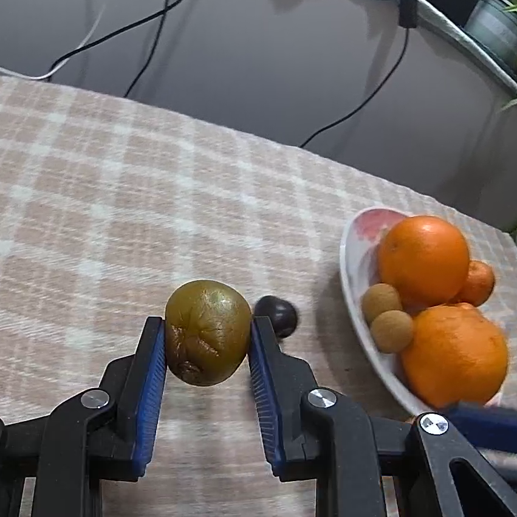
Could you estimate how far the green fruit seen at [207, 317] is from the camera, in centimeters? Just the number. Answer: 11.0
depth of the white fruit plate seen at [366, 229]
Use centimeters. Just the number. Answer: 24.9
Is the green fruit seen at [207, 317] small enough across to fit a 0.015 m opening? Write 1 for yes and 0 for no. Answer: 0
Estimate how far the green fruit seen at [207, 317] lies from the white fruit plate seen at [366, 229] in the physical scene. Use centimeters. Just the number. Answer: 18.0
